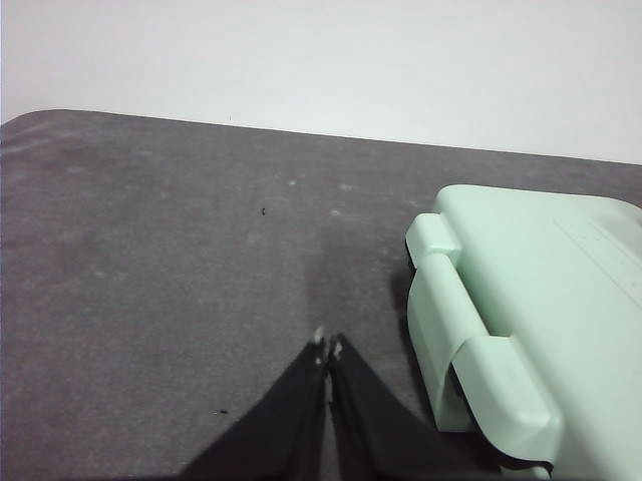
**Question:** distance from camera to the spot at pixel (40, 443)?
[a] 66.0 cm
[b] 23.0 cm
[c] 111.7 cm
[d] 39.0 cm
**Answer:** b

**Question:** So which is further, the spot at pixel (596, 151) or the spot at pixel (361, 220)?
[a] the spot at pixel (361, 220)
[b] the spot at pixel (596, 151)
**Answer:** b

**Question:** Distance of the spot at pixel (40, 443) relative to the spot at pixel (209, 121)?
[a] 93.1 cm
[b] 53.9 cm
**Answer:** b

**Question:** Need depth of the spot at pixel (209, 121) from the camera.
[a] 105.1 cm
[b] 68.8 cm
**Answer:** b

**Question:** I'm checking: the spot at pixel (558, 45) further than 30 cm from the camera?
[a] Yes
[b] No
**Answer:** a

